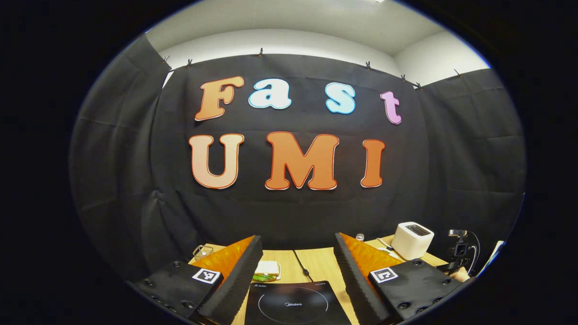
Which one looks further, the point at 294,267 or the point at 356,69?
the point at 356,69

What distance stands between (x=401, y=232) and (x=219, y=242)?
3.332 feet

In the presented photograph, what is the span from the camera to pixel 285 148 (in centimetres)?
72.1

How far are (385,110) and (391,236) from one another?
0.93 meters

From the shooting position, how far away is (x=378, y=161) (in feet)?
2.52

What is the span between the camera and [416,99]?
2.805 ft

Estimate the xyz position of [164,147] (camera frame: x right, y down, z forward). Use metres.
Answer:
(-0.693, -0.103, 0.640)

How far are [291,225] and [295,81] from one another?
35.60 inches

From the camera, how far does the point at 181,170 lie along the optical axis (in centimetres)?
68.8

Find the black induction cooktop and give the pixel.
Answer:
[295,307]

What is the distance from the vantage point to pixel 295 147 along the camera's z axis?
724mm

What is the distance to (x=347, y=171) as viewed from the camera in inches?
29.45

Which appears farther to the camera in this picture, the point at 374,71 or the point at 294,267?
the point at 374,71

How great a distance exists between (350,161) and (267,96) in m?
0.59

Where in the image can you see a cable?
(304, 270)

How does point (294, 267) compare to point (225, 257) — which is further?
point (294, 267)

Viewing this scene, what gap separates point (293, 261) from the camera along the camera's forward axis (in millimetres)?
571

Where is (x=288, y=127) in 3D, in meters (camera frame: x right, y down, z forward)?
(-0.004, -0.195, 0.736)

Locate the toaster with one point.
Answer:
(412, 239)

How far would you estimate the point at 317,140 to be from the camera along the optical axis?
72.7 cm
